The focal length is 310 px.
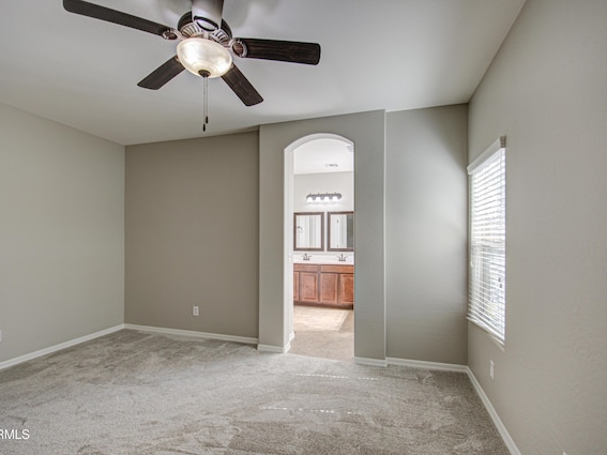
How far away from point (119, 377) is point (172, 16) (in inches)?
119

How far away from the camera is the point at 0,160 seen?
10.1 feet

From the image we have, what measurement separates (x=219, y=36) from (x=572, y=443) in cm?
251

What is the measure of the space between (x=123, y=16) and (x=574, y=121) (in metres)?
2.07

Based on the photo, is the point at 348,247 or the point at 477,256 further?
the point at 348,247

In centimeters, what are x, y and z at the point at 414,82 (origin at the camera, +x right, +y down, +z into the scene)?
(96, -125, 271)

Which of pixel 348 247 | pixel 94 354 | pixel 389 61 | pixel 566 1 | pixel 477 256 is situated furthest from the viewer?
pixel 348 247

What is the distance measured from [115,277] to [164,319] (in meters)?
0.94

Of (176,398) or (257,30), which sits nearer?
(257,30)

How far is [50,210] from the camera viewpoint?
356 cm

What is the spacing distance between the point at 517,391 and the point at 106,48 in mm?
3522

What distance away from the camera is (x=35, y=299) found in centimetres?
337

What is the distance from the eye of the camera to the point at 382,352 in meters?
3.23

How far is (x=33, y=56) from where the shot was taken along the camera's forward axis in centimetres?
227

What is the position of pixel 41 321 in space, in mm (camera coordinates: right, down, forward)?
(-2940, 1055, 3416)

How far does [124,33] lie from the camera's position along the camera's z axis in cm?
202

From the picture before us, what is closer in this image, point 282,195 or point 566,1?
point 566,1

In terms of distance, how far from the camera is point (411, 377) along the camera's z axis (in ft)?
9.75

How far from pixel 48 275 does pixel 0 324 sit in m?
0.64

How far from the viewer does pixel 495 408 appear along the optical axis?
7.43ft

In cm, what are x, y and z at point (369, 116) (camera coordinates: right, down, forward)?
(70, -118, 331)

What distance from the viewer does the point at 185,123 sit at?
3683 millimetres

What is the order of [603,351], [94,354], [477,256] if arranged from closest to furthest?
[603,351], [477,256], [94,354]
